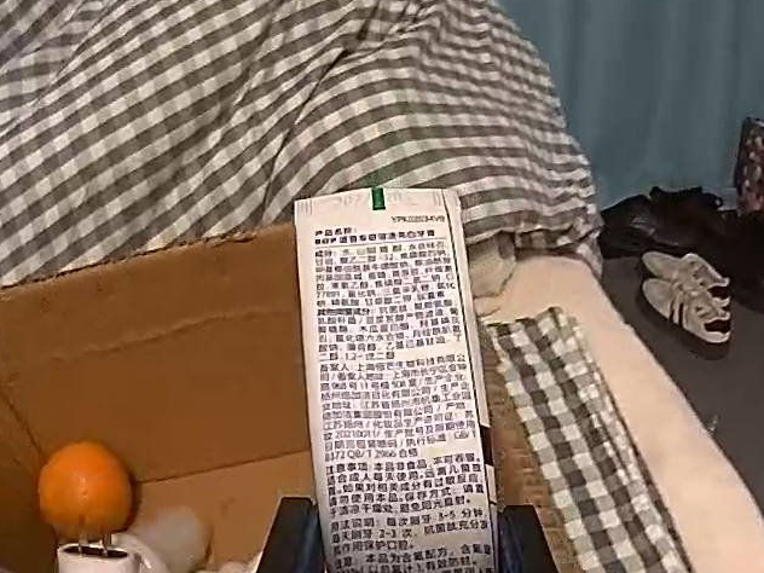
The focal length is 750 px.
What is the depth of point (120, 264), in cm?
33.1
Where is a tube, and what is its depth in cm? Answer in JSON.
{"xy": [403, 439], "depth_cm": 11.9}
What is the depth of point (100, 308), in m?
0.340
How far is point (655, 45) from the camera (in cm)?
147.9
